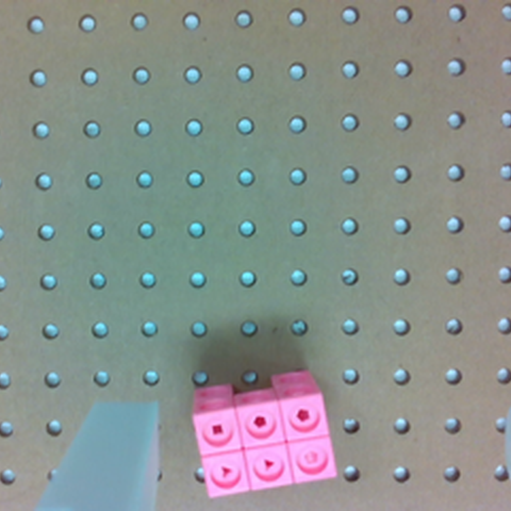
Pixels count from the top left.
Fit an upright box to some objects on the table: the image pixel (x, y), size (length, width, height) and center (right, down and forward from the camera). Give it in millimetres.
pink plastic block: [301, 401], [23, 19, 40], [20, 69, 315] mm
pink plastic block: [216, 429], [22, 19, 40], [-19, 76, 313] mm

